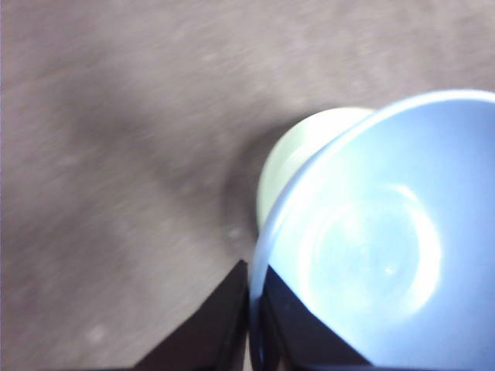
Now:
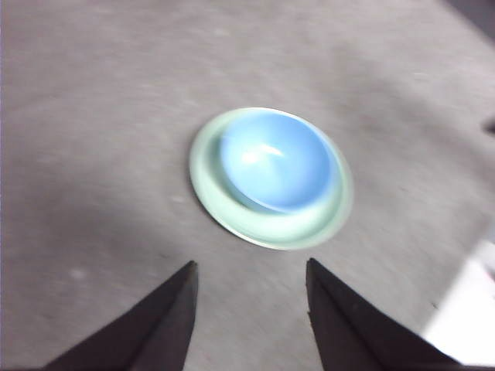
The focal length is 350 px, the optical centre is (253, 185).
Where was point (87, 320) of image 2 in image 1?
out of view
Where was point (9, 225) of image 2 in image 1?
[12, 253]
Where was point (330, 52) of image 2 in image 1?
[458, 27]
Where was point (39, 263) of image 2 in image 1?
[47, 313]
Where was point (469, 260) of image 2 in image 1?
out of view
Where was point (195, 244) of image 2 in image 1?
hidden
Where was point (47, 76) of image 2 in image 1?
[78, 33]
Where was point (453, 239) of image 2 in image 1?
out of view
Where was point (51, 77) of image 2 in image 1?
[83, 35]
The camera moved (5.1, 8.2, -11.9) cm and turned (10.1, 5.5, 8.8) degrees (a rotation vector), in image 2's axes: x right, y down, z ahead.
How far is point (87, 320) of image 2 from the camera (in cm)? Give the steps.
In image 1: out of view, so can't triangulate
Depth: about 32.3 cm
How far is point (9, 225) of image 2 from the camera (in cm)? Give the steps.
In image 1: (12, 253)
Lens distortion: small
With the camera's turn undone = (12, 253) rotated by (-10.1, -5.5, -8.8) degrees = (-39, 373)
Shift in y = 373 - 225 = 148 px
Pixels from centre = 373 - 185 = 188 px
Depth = (focal length * move down - pixels from centre * move ahead) / shift = (350 * 8.2 - 188 * (-11.9)) / 148 = (2870 - (-2237.2)) / 148 = 5107.2 / 148 = 34.5 cm
